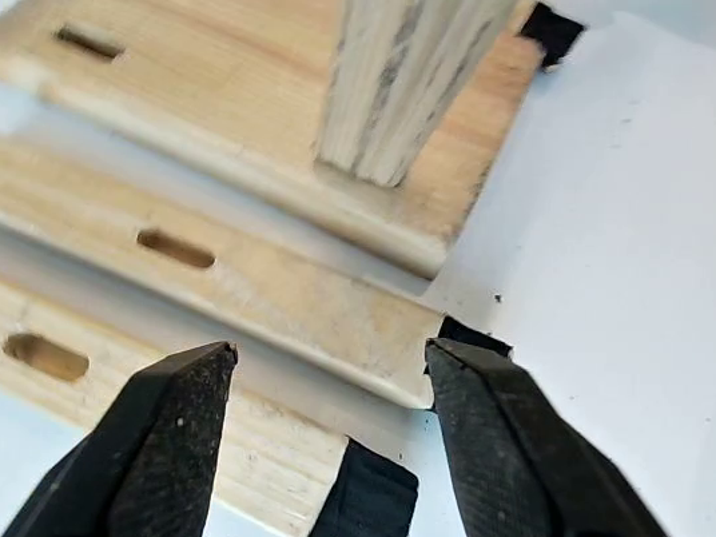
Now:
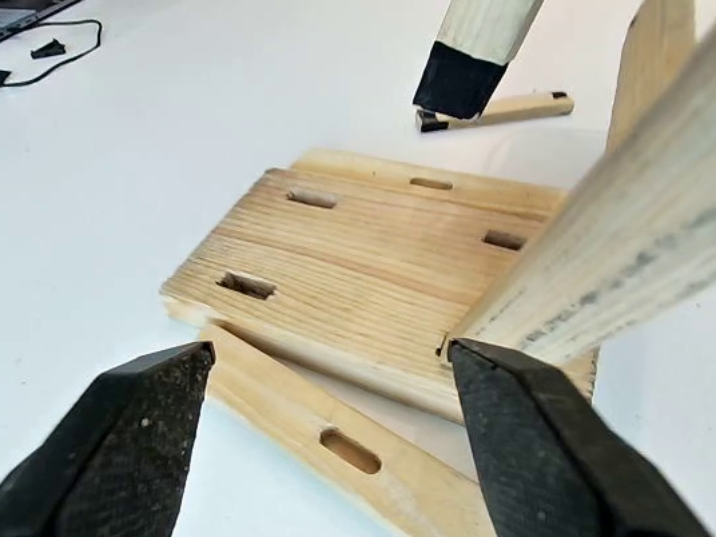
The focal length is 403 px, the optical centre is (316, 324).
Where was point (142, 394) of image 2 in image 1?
on the gripper
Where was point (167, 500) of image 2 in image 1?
on the gripper
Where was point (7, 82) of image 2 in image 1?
out of view
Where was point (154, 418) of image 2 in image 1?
on the gripper
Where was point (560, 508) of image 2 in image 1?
on the gripper
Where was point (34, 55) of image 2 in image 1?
out of view
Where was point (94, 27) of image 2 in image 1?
out of view
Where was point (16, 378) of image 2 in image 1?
out of view
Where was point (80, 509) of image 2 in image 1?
on the gripper
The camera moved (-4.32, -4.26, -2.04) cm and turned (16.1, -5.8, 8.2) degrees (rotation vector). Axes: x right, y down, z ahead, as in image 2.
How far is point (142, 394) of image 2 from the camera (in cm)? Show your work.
Same point in image 1: it moves with the camera, so can't triangulate
Depth ~ 6.8 cm
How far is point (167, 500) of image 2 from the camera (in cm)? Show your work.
Same point in image 1: it moves with the camera, so can't triangulate
Depth ~ 7.7 cm
